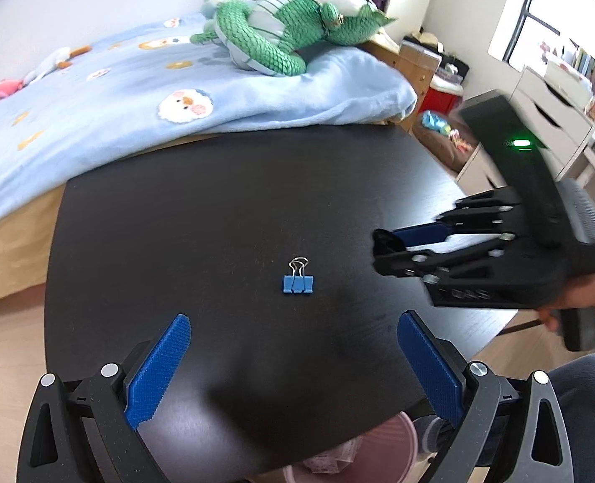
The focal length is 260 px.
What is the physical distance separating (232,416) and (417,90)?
0.574 m

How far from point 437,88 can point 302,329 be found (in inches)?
61.18

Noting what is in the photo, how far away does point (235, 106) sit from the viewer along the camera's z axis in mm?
329

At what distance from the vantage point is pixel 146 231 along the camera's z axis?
0.236 m

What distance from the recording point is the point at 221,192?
27.9 centimetres

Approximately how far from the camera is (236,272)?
0.228 metres

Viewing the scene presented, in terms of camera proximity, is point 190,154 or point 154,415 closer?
point 154,415

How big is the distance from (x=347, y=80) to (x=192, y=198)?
35.8 cm

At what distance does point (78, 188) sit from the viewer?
25.4 cm

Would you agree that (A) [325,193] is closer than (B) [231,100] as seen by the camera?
Yes

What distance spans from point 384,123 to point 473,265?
394 millimetres

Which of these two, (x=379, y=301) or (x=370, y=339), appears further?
(x=379, y=301)

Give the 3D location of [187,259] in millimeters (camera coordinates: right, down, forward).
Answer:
(-104, 17, 228)

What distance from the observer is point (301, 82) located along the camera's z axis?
1.248 ft

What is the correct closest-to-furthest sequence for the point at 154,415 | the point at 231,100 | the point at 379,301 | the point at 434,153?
the point at 154,415
the point at 379,301
the point at 231,100
the point at 434,153

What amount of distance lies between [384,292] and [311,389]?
11.5cm

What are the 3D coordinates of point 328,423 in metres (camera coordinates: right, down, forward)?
(0.025, 0.142, 0.164)

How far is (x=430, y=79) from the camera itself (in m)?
0.388

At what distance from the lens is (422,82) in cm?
38.9

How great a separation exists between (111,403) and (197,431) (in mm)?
140

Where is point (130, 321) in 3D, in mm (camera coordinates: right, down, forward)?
(-147, 70, 184)

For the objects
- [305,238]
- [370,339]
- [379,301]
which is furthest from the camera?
[305,238]

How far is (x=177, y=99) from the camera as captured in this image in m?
0.317
